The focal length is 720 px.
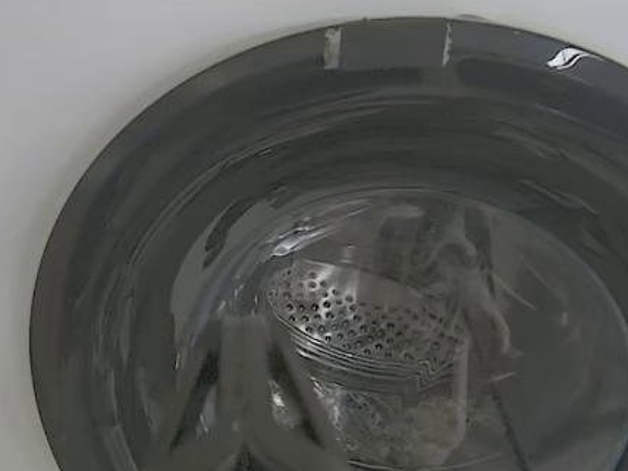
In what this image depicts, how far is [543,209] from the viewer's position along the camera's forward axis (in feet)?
1.393

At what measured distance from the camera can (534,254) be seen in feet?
1.476

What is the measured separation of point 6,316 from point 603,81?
1.362 ft

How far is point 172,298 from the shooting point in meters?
0.473

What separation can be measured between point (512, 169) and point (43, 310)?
1.006 feet

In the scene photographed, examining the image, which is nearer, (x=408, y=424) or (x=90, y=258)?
(x=90, y=258)

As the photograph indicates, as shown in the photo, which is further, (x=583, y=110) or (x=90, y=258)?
(x=90, y=258)

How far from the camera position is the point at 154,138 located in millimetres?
422

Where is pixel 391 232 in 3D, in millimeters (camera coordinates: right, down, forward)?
(50, -1, 480)

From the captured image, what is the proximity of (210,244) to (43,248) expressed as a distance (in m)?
0.121

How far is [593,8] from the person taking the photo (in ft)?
1.281

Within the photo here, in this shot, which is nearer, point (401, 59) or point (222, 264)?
point (401, 59)

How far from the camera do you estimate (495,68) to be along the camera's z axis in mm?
383

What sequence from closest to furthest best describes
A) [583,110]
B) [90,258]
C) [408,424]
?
[583,110] < [90,258] < [408,424]

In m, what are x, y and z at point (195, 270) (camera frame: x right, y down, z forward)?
(-0.078, 0.024, 0.471)

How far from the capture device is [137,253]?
1.481 ft

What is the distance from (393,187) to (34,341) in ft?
0.853

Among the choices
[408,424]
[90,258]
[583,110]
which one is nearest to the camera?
[583,110]

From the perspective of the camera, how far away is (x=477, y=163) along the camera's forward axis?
41.9 centimetres

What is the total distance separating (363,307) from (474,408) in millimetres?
107

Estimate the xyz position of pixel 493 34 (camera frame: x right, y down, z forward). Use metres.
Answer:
(0.091, -0.101, 0.382)

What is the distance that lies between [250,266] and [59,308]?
0.130 meters

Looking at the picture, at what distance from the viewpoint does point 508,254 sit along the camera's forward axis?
458 mm
